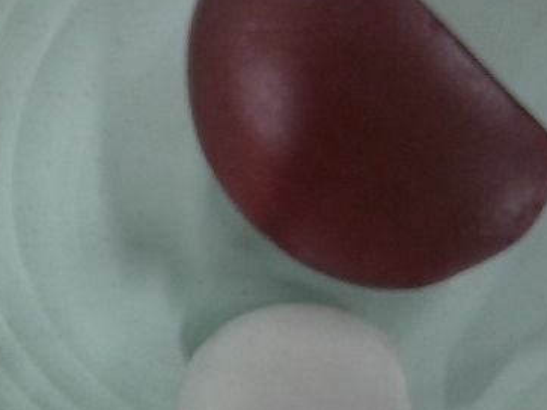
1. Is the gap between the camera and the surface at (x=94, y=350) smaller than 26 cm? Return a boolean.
true
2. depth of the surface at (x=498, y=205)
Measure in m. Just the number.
0.105
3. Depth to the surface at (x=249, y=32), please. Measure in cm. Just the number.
9.5
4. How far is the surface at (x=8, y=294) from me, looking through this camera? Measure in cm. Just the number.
15.0
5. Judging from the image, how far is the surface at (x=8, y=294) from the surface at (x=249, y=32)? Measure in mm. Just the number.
88
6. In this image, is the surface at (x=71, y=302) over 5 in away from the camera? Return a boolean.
true
